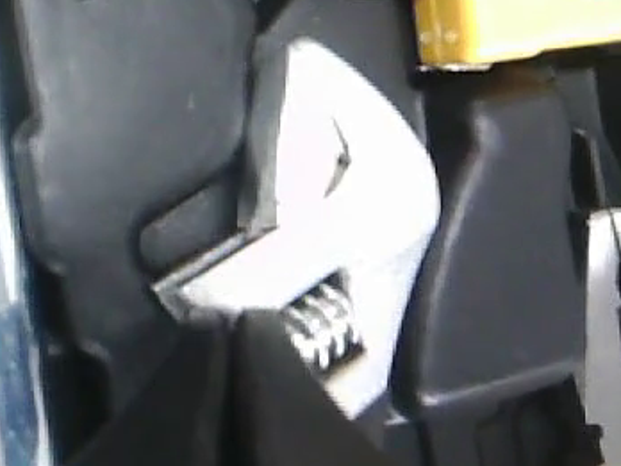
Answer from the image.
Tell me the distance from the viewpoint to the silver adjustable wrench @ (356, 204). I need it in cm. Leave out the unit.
13.4
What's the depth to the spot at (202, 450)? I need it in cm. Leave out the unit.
8.1
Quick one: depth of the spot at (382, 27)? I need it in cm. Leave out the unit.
14.3
